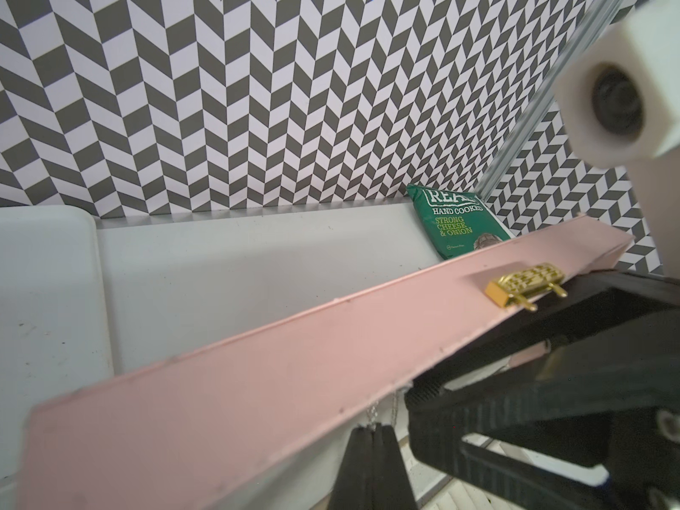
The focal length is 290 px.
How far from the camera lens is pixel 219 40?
0.304m

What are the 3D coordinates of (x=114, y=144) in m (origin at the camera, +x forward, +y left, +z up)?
(0.327, 0.249, 0.114)

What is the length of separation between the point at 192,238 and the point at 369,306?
0.352 meters

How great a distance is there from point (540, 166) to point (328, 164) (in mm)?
492

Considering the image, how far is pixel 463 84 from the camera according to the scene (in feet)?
1.598

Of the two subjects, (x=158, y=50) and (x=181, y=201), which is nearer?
(x=158, y=50)

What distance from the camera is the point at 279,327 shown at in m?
0.079

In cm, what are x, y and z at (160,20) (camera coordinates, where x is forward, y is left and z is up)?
(27.6, 16.6, 20.2)

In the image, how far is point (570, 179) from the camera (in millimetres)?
585

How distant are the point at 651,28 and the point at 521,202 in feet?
2.346

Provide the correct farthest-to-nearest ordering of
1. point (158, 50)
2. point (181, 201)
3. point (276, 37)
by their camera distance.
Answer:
point (181, 201)
point (276, 37)
point (158, 50)

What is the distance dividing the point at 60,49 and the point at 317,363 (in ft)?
1.183

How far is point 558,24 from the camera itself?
0.494m

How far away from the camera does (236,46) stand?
31.4 centimetres

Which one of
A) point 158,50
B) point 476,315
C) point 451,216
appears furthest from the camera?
point 451,216

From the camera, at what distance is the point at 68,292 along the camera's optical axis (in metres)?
0.288

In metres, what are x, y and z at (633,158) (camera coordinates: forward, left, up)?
(0.079, -0.083, 0.026)

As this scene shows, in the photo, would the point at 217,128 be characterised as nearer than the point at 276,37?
No

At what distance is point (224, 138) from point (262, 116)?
0.056m

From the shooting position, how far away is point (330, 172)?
0.486 meters

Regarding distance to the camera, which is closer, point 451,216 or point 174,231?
point 174,231

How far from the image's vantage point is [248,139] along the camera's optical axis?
387 millimetres

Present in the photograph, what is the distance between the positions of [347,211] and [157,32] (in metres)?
0.326
